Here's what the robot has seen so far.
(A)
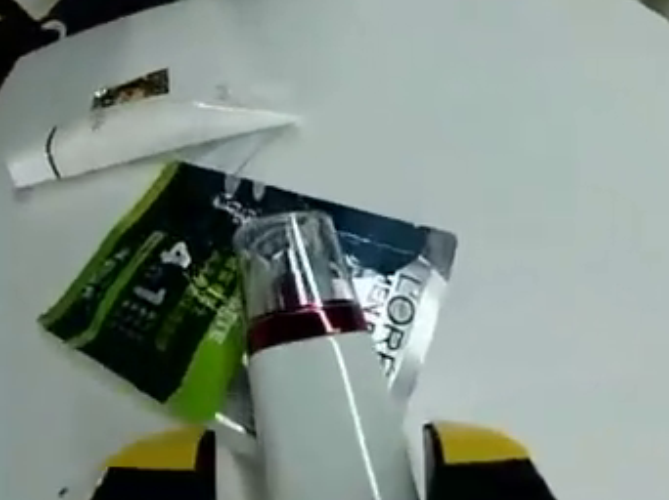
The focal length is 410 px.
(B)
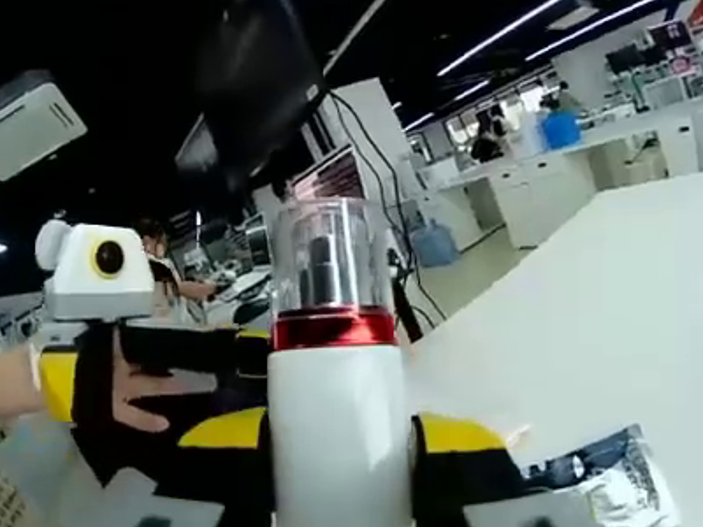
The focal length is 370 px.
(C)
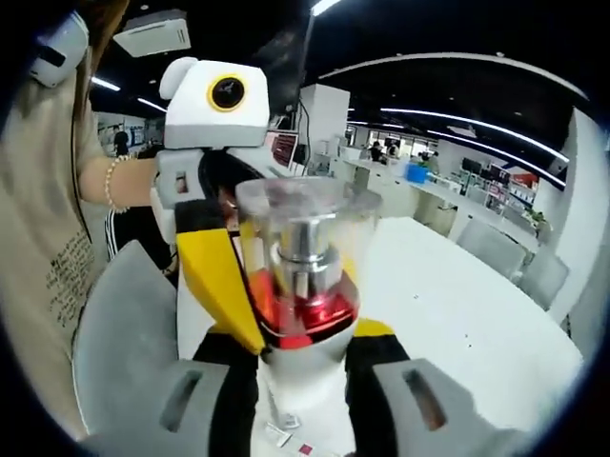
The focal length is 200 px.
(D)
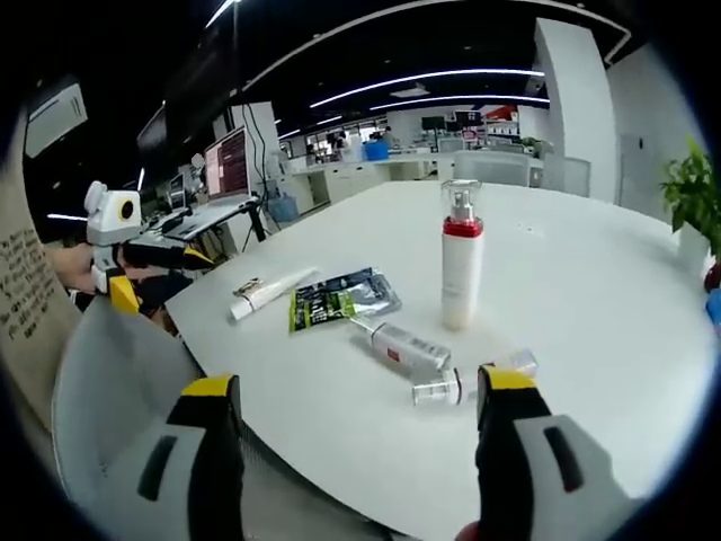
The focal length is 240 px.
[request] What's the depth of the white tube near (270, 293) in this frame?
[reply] 37.7 cm.
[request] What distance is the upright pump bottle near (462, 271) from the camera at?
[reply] 21.8 cm.
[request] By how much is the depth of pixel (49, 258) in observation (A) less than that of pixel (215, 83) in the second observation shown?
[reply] 58.8 cm.
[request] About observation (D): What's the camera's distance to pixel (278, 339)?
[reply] 29.8 cm.
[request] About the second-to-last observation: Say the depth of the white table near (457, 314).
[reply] 40.0 cm.
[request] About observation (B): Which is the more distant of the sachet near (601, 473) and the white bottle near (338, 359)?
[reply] The sachet.
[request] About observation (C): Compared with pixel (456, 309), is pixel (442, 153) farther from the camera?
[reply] Yep.
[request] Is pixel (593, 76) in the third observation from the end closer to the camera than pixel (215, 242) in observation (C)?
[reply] Nope.
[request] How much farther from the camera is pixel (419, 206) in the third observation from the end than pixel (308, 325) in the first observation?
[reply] 378.5 cm.
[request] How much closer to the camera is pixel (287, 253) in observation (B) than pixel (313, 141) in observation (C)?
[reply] 418.6 cm.
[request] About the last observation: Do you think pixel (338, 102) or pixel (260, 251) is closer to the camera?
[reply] Pixel (260, 251).
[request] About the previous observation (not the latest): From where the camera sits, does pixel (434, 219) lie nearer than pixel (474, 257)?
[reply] Nope.
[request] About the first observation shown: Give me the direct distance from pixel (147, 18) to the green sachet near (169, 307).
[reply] 39.3 cm.
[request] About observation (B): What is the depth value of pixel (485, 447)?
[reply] 8.5 cm.
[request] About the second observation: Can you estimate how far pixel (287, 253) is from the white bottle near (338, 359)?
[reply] 3.6 cm.
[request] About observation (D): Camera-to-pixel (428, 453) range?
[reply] 14.2 cm.
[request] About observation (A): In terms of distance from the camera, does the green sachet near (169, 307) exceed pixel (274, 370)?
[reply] Yep.
